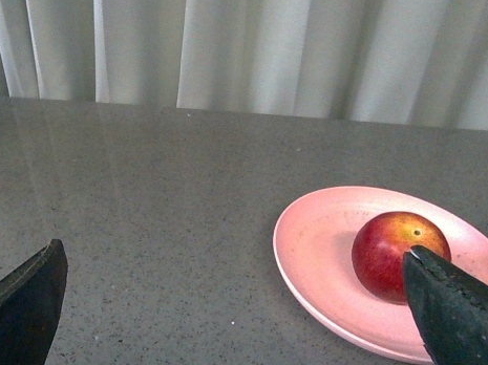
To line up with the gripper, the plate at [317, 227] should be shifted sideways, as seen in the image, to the left.
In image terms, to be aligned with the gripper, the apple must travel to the left.
